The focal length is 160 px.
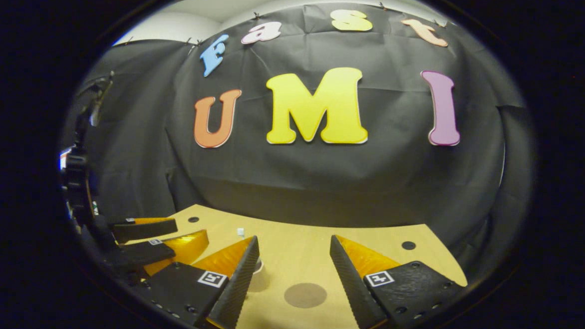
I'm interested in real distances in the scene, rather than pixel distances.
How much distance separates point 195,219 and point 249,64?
0.80 meters

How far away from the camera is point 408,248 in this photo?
317mm

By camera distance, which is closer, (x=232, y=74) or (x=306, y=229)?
(x=306, y=229)

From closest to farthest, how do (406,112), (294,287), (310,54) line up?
(294,287) < (406,112) < (310,54)

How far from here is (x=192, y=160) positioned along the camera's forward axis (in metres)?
0.67

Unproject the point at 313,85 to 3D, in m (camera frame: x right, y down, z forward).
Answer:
(0.076, -0.330, 0.516)

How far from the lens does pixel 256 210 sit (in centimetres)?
64.5

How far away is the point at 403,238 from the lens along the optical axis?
373 millimetres

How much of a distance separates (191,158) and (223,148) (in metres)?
0.22

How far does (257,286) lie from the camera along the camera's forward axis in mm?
237

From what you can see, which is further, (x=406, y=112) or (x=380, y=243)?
(x=406, y=112)

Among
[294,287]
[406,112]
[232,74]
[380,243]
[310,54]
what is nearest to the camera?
[294,287]

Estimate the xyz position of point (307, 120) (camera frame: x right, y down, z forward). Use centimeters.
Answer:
(5.3, -17.7, 54.1)

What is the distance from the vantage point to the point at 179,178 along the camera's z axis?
69.1 cm

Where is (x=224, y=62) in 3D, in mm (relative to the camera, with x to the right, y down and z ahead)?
(-340, -580, 582)

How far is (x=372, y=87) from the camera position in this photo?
0.46 m

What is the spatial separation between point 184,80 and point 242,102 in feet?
1.49

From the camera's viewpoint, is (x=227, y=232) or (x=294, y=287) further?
(x=227, y=232)

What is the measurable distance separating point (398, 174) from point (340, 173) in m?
0.22

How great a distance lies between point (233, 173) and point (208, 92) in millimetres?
467

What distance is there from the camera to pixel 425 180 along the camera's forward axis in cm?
44.3

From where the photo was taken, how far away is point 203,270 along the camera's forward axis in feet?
0.22

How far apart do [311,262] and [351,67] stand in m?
0.75
